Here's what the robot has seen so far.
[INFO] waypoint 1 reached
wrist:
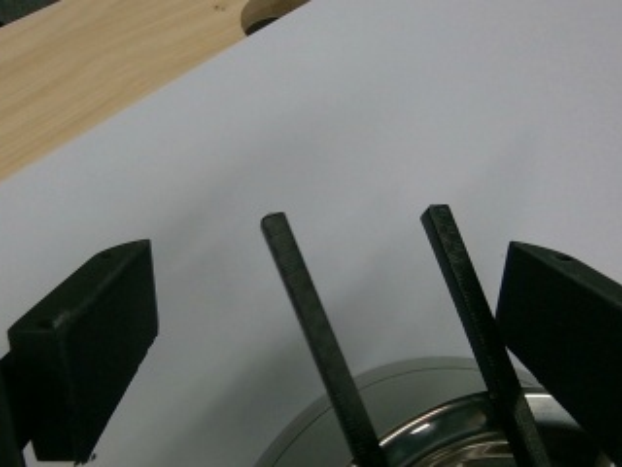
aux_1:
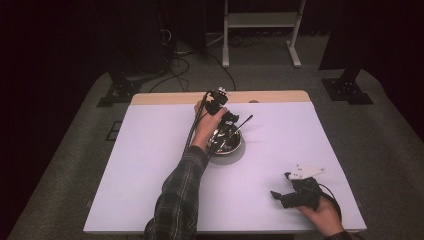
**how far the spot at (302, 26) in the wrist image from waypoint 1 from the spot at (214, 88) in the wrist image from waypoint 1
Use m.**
Approximately 0.057 m.

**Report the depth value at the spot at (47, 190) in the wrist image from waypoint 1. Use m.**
Approximately 0.157 m.

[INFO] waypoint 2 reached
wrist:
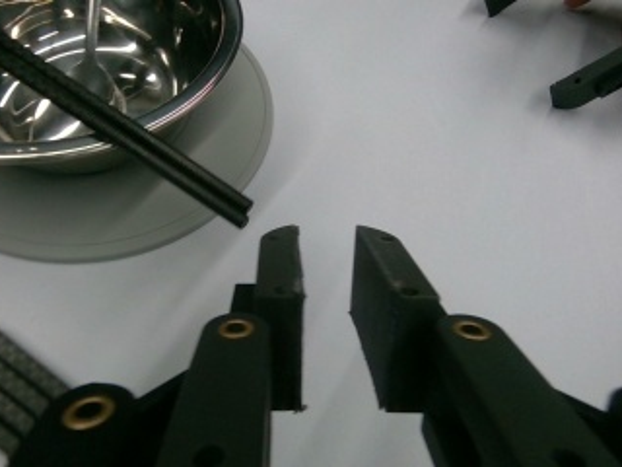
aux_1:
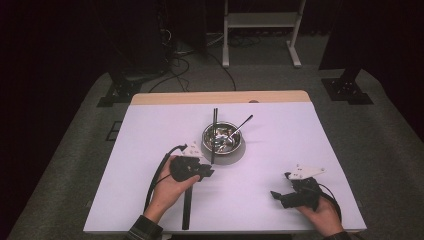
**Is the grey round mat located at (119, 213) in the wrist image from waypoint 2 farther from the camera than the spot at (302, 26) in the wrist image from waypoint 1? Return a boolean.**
False

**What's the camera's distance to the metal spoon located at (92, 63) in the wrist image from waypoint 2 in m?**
Approximately 0.177 m.

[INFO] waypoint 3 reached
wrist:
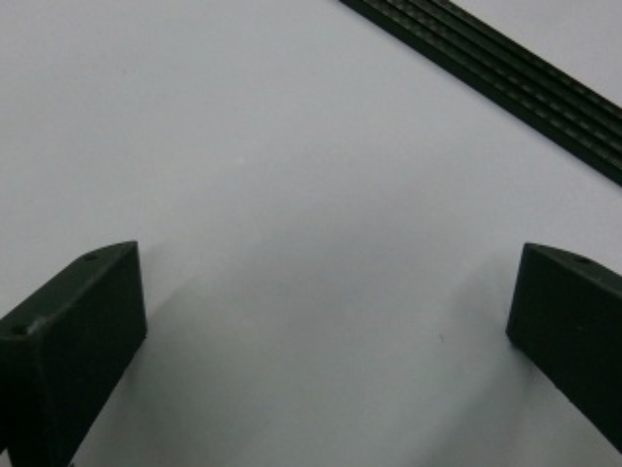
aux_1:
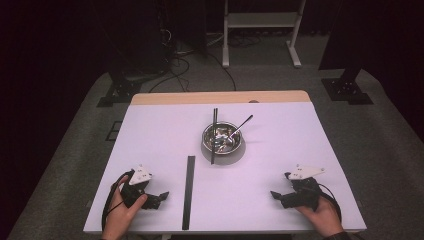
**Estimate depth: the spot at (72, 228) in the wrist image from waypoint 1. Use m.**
Approximately 0.152 m.

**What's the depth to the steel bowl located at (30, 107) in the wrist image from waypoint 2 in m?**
Approximately 0.175 m.

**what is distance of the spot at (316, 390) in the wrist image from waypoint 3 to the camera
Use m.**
Approximately 0.096 m.

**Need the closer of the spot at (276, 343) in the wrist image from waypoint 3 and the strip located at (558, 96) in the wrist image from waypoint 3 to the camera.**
The spot at (276, 343) in the wrist image from waypoint 3.

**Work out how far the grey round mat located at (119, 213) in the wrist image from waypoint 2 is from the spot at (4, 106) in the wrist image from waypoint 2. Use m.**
Approximately 0.073 m.

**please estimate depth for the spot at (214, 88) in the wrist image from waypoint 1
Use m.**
Approximately 0.185 m.

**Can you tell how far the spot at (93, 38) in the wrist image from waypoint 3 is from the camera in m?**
Approximately 0.144 m.

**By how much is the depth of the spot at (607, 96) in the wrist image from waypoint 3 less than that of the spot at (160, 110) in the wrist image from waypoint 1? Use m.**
0.037 m.

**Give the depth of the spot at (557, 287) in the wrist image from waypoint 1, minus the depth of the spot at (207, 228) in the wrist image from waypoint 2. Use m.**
-0.090 m.

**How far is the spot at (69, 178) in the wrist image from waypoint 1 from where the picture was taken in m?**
Approximately 0.159 m.

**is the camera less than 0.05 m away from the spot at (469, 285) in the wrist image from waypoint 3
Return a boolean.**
False

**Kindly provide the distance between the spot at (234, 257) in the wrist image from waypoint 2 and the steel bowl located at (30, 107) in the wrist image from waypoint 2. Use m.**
Approximately 0.111 m.

